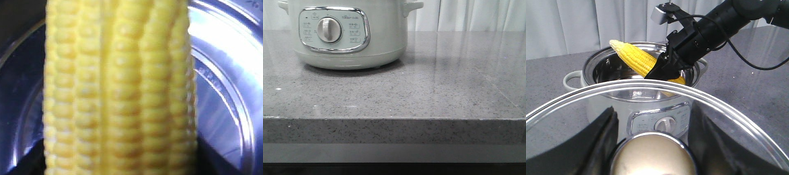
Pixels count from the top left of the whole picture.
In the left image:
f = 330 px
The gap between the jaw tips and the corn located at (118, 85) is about 44 mm.
